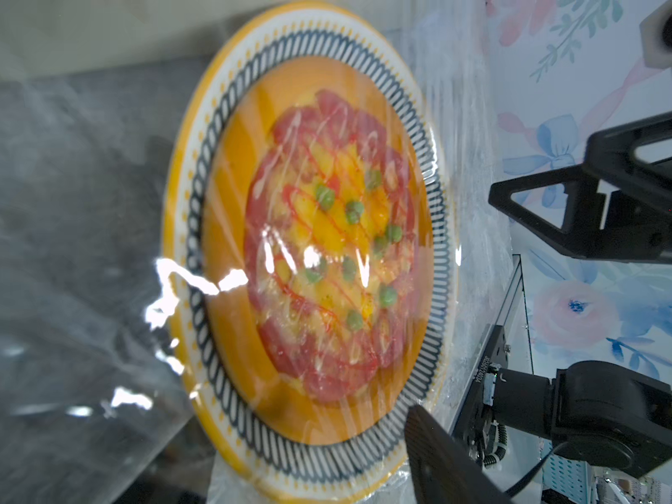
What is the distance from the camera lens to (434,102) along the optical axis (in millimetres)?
287

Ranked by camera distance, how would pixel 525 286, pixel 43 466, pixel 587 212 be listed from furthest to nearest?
pixel 525 286 → pixel 587 212 → pixel 43 466

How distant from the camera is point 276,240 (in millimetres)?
113

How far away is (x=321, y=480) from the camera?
116 millimetres

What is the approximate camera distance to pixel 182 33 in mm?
103

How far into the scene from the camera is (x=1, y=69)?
0.222ft

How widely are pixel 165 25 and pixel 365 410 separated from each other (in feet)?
0.590

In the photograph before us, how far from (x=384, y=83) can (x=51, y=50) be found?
0.140 m

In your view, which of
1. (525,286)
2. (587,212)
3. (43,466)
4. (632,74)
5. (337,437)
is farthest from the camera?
(525,286)

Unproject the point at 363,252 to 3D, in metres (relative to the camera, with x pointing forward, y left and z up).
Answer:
(0.154, -0.014, 0.000)

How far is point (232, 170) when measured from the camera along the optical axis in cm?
9.9

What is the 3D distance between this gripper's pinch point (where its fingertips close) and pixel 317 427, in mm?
35

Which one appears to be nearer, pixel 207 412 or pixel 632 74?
pixel 207 412

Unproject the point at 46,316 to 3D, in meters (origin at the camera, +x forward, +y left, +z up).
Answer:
(0.073, 0.082, -0.017)

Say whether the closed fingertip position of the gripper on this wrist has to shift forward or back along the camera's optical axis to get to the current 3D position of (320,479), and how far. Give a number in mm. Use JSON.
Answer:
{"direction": "forward", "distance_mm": 21}

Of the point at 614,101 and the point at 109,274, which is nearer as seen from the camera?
the point at 109,274

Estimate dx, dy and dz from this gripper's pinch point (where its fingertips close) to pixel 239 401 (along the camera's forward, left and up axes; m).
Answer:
(0.003, 0.027, 0.002)

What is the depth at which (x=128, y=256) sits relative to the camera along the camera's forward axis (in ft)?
0.289

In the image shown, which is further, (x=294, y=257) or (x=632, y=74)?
(x=632, y=74)

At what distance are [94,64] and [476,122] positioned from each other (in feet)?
1.358

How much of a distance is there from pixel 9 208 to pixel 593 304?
74.7 cm

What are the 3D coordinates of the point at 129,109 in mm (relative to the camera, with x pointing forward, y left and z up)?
(90, 69, 45)

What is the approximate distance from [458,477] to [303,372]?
2.72 inches

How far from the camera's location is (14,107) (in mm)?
69

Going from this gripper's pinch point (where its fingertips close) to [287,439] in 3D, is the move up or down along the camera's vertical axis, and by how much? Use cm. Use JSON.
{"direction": "down", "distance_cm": 1.8}

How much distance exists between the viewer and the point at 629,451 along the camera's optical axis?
273mm

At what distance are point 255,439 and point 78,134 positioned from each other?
4.32 inches
